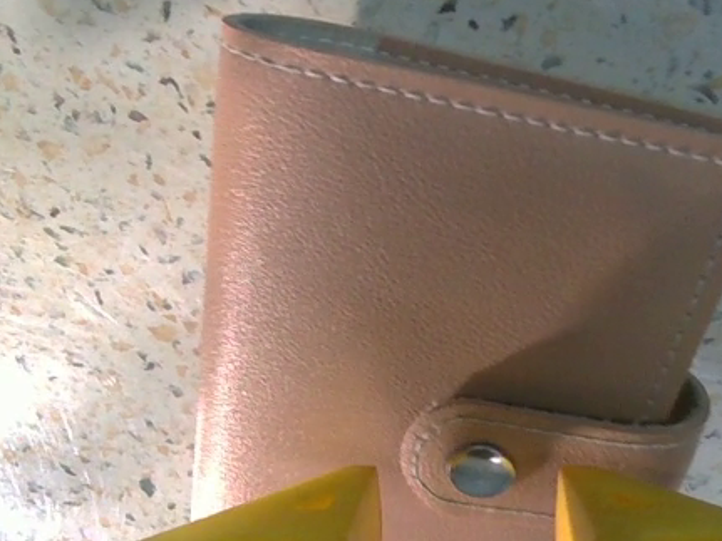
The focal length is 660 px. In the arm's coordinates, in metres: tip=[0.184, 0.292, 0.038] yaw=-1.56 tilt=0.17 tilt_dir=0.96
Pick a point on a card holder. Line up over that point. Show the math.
Card holder: pixel (473, 257)
Going straight down, the gripper lands at: (470, 488)
Error right in the picture ~ 0.000 m
Error up in the picture ~ 0.034 m
Picture right, in the arm's axes = (cos(yaw), sin(yaw)) = (cos(-1.56), sin(-1.56)) = (0.011, -1.000)
Picture up, in the arm's axes = (-sin(yaw), cos(yaw)) = (1.000, 0.011)
Move = error right * picture right + error up * picture up = 0.000 * (0.011, -1.000) + 0.034 * (1.000, 0.011) = (0.034, 0.000) m
Goal = tip + move = (0.184, 0.292) + (0.034, 0.000) = (0.218, 0.292) m
Length of the move = sqrt(0.034**2 + 0.000**2) = 0.034 m
Lined up before moving (within 0.02 m)? 0.034 >= 0.02, so no
